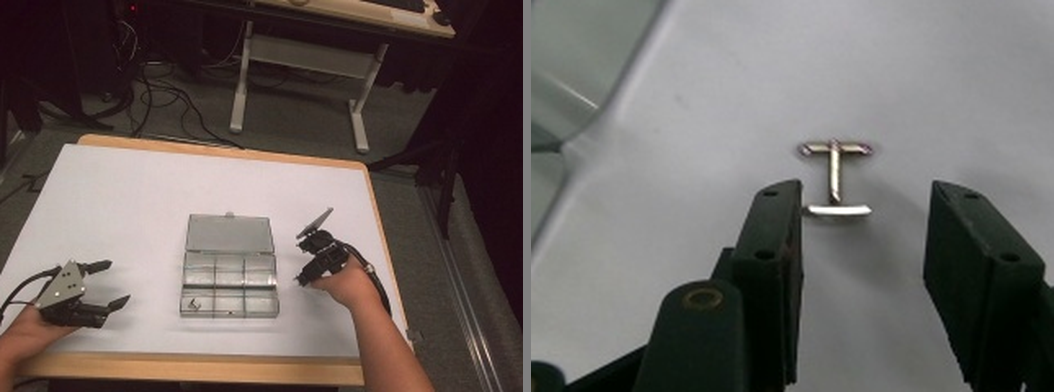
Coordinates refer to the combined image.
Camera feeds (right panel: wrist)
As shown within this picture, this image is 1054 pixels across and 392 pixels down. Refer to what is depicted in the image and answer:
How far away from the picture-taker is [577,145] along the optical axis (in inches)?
5.01

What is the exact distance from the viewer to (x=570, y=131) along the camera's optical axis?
0.126 metres

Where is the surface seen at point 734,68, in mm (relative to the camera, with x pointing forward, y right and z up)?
(120, -14, 31)

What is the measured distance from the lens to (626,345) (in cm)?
13.4

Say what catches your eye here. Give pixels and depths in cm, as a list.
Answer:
- small silver cufflink [834, 177]: 12.1 cm

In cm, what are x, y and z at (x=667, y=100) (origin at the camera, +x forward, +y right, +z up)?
(12.3, -3.1, 2.4)

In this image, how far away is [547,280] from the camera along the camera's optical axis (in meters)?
0.133

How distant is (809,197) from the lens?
0.123m

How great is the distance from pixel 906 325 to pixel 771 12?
0.280 ft

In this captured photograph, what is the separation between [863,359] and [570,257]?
0.082 metres

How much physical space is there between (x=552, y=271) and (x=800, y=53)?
0.086 metres

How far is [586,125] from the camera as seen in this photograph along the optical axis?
12.6 centimetres

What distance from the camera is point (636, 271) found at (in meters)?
0.131

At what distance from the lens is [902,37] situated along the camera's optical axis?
115mm

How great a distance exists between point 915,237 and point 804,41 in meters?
0.055
